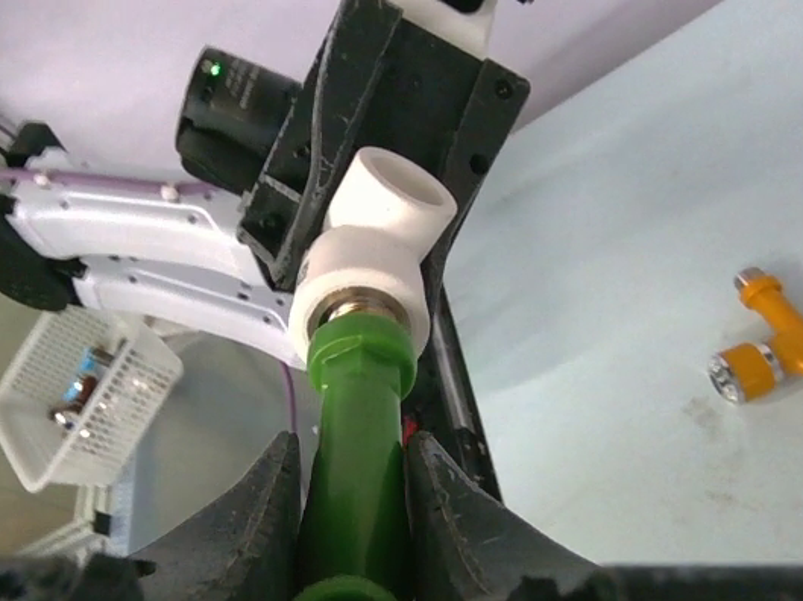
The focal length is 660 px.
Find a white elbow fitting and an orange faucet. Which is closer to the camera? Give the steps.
White elbow fitting: pixel (390, 213), depth ≈ 18.3 cm
Orange faucet: pixel (752, 365), depth ≈ 43.2 cm
Depths: 18.3 < 43.2
Closer: white elbow fitting
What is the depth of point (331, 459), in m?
0.131
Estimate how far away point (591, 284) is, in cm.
57.9
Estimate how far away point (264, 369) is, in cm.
80.3
